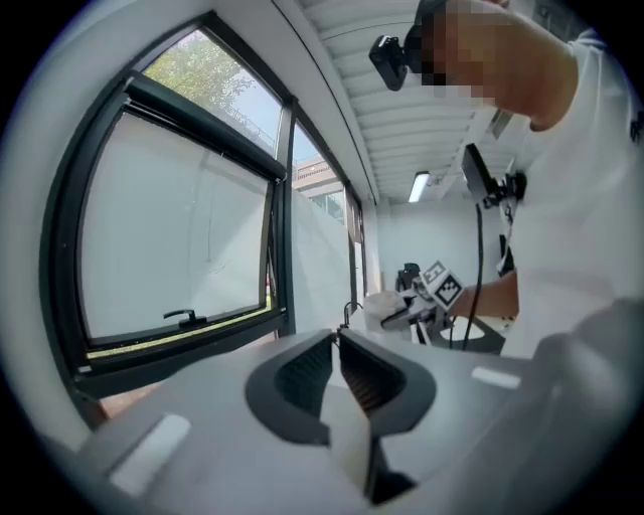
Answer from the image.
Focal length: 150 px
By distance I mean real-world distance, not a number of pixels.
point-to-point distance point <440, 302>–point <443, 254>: 11.1 ft
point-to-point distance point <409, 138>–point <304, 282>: 7.1 ft
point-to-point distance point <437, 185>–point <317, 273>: 8.8 ft
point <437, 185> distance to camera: 7.3 ft
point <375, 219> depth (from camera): 9.9 ft
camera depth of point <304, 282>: 3.6 ft
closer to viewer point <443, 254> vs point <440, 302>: point <440, 302>
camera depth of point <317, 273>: 4.3 ft
